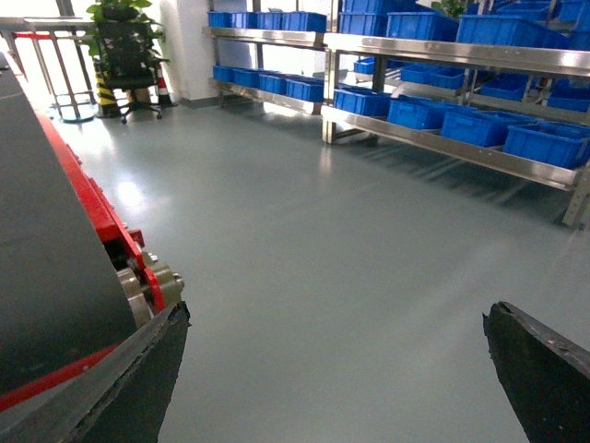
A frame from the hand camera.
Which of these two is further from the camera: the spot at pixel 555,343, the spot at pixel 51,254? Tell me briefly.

The spot at pixel 51,254.

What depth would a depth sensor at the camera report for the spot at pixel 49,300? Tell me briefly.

Estimated at 42.1 cm.

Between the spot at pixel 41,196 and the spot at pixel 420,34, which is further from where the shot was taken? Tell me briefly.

My answer is the spot at pixel 420,34.

